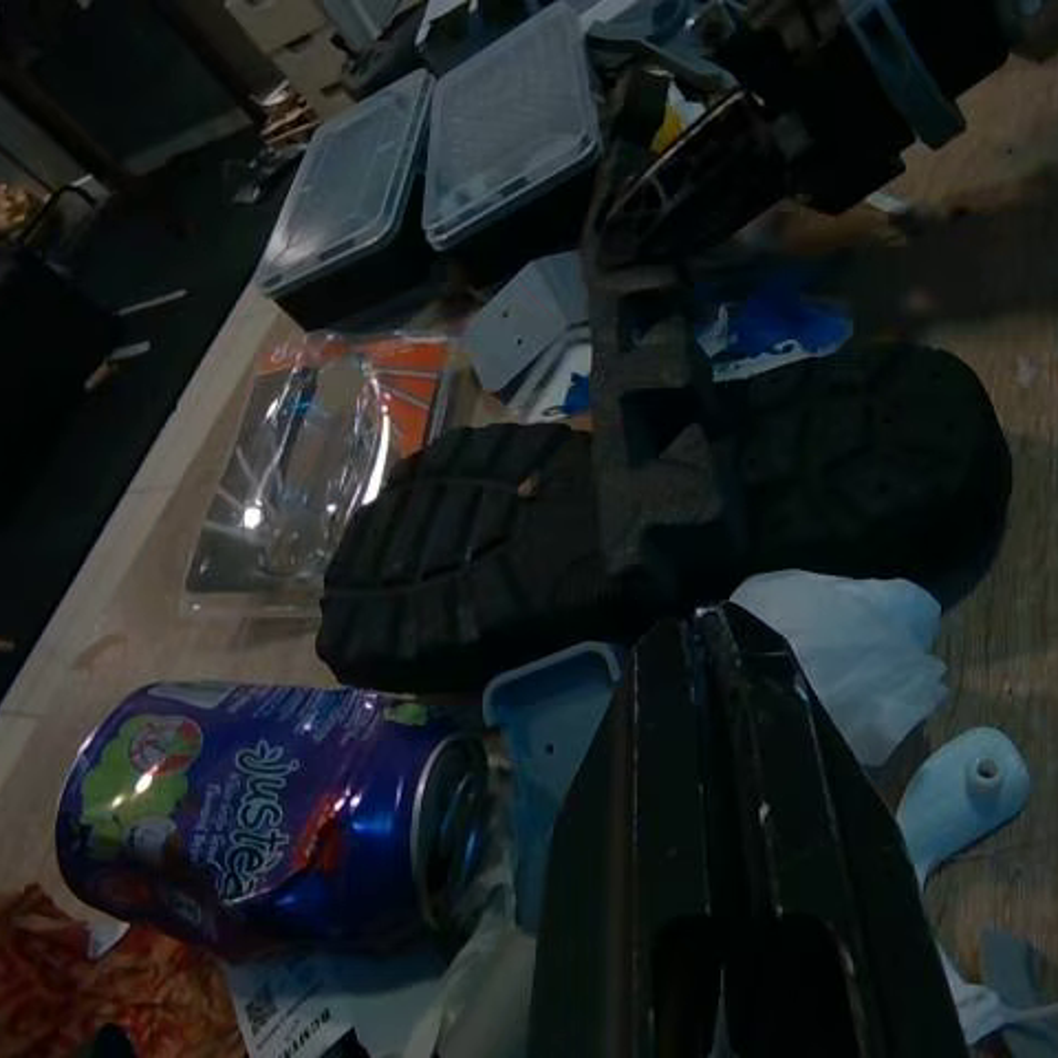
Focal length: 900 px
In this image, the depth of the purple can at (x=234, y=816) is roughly 8.7 inches.
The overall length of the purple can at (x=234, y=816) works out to 4.2 inches.
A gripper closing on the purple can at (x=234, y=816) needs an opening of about 2.7 inches.
